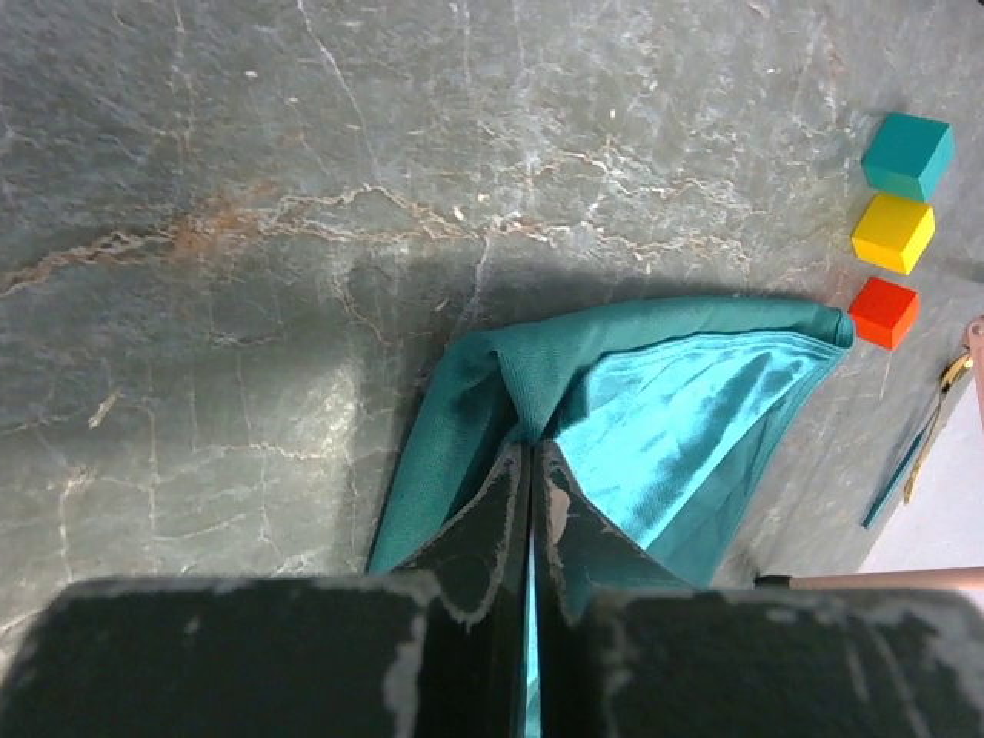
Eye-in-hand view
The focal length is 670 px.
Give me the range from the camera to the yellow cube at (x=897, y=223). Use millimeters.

301 millimeters.

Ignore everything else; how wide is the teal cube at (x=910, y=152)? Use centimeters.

3.2 centimeters.

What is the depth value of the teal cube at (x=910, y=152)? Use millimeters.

273 millimeters.

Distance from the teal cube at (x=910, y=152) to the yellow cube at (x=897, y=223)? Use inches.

1.5 inches.

